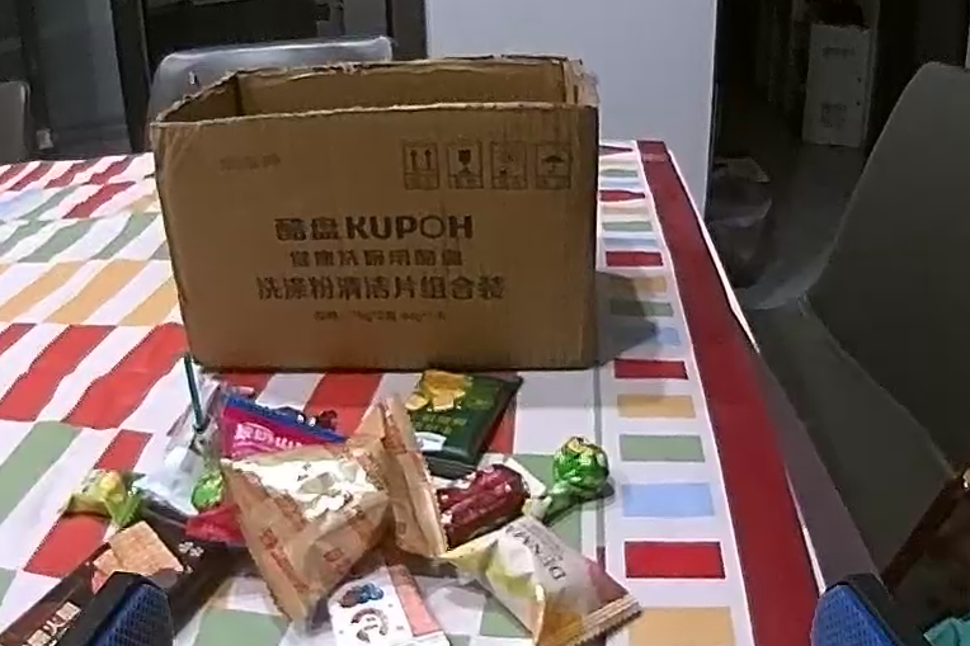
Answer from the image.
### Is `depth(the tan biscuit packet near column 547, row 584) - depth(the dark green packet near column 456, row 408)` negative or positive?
Negative

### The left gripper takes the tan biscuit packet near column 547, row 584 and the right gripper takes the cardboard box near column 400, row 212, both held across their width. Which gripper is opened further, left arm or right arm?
Right arm

